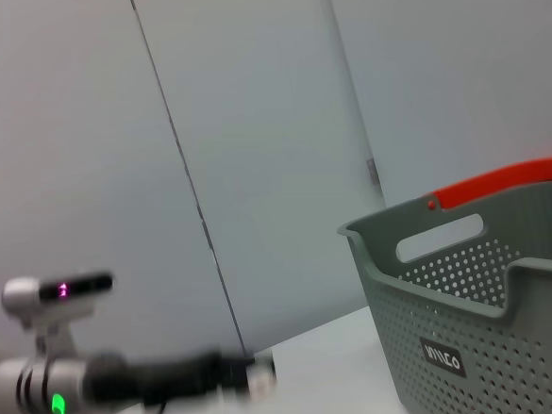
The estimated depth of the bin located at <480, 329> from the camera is 38 centimeters.
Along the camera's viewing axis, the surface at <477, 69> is 69 centimeters out.
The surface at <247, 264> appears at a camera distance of 93 centimeters.
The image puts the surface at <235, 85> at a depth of 91 centimeters.
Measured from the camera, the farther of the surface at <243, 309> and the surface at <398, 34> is the surface at <243, 309>.
